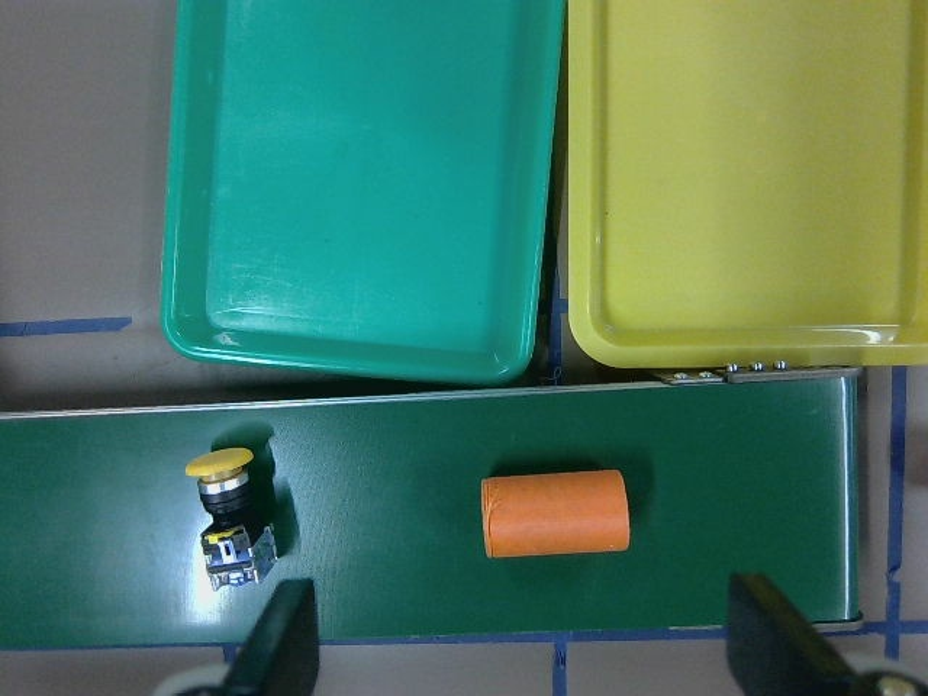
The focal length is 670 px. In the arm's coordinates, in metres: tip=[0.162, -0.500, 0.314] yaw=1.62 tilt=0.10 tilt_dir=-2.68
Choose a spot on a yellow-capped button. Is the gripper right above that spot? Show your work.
Yellow-capped button: pixel (221, 463)
Spot straight below the gripper: (505, 435)
Gap right in the image ≈ -0.169 m
Gap up in the image ≈ -0.011 m
Image right, in the arm's axes = (cos(yaw), sin(yaw)) = (cos(1.62), sin(1.62)) = (-0.049, 0.999)
Image up, in the arm's axes = (-sin(yaw), cos(yaw)) = (-0.999, -0.049)
Move = gap right × image right + gap up × image up = -0.169 × (-0.049, 0.999) + (-0.011) × (-0.999, -0.049) = (0.019, -0.168) m
Goal = tip + move = (0.162, -0.500) + (0.019, -0.168) = (0.181, -0.668) m
Distance to move = √(0.019² + (-0.168)²) = 0.169 m
Lined up (within 0.02 m)? 0.169 ≥ 0.02, so no
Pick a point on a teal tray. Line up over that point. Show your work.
Teal tray: pixel (363, 141)
Spot straight below the gripper: (505, 435)
Gap right in the image ≈ -0.092 m
Gap up in the image ≈ 0.196 m
Image right, in the arm's axes = (cos(yaw), sin(yaw)) = (cos(1.62), sin(1.62)) = (-0.049, 0.999)
Image up, in the arm's axes = (-sin(yaw), cos(yaw)) = (-0.999, -0.049)
Move = gap right × image right + gap up × image up = -0.092 × (-0.049, 0.999) + 0.196 × (-0.999, -0.049) = (-0.191, -0.102) m
Goal = tip + move = (0.162, -0.500) + (-0.191, -0.102) = (-0.029, -0.602) m
Distance to move = √((-0.191)² + (-0.102)²) = 0.217 m
Lined up before the move (within 0.02 m)? 0.217 ≥ 0.02, so no
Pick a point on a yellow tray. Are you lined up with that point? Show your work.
Yellow tray: pixel (746, 141)
Spot straight below the gripper: (505, 435)
Gap right in the image ≈ 0.166 m
Gap up in the image ≈ 0.186 m
Image right, in the arm's axes = (cos(yaw), sin(yaw)) = (cos(1.62), sin(1.62)) = (-0.049, 0.999)
Image up, in the arm's axes = (-sin(yaw), cos(yaw)) = (-0.999, -0.049)
Move = gap right × image right + gap up × image up = 0.166 × (-0.049, 0.999) + 0.186 × (-0.999, -0.049) = (-0.194, 0.157) m
Goal = tip + move = (0.162, -0.500) + (-0.194, 0.157) = (-0.032, -0.343) m
Distance to move = √((-0.194)² + 0.157²) = 0.250 m
Lined up (within 0.02 m)? 0.250 ≥ 0.02, so no
